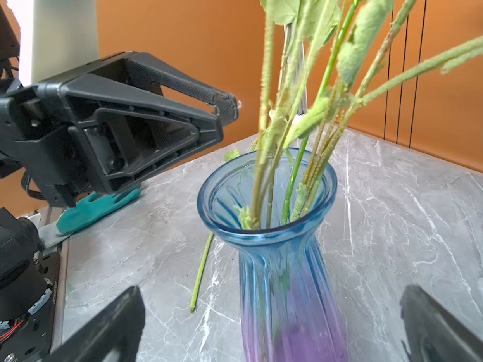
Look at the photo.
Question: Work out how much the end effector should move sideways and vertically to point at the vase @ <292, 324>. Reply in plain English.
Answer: 1.4 centimetres right and 11.8 centimetres down, then it's aligned.

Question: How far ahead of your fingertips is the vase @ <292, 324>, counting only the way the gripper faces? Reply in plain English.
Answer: 6.5 centimetres from the fingertips.

